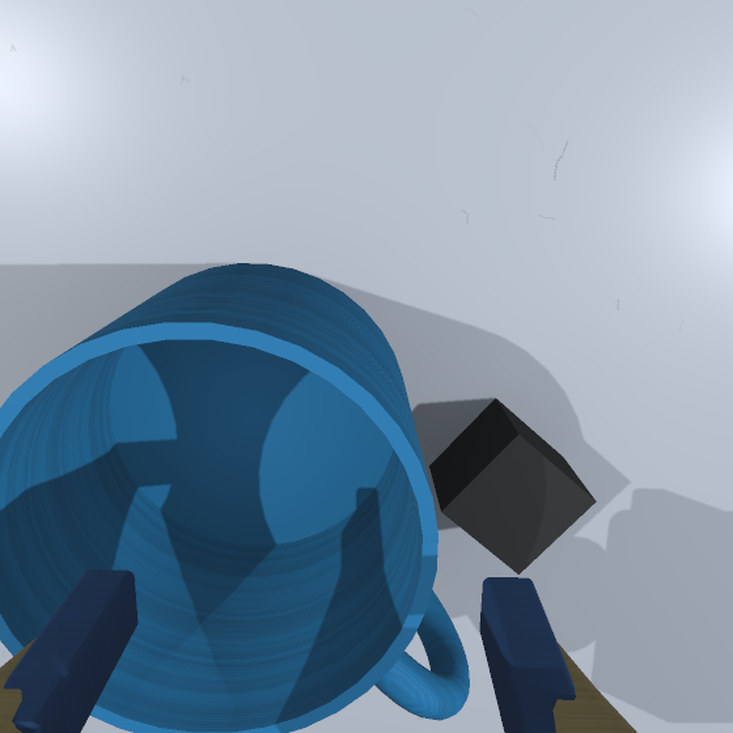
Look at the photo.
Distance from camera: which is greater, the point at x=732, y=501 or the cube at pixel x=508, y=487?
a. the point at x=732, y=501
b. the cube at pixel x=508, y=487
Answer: a
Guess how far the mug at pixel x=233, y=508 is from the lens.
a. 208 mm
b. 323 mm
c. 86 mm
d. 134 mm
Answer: a
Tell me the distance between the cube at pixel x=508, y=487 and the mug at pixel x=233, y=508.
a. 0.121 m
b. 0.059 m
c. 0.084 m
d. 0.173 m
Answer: c
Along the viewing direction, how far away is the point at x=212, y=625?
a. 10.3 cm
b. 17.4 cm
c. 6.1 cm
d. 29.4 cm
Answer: b
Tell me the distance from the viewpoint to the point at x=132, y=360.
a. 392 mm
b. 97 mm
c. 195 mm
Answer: c
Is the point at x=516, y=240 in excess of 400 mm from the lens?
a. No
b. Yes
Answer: a
